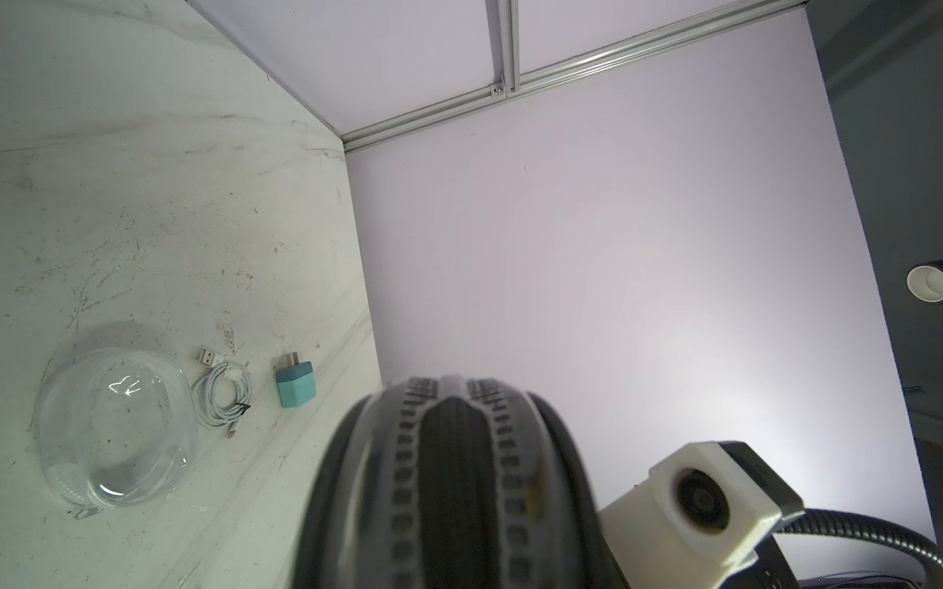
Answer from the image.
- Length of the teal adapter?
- Around 6.4 cm
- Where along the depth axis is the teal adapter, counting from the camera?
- Around 42.0 cm
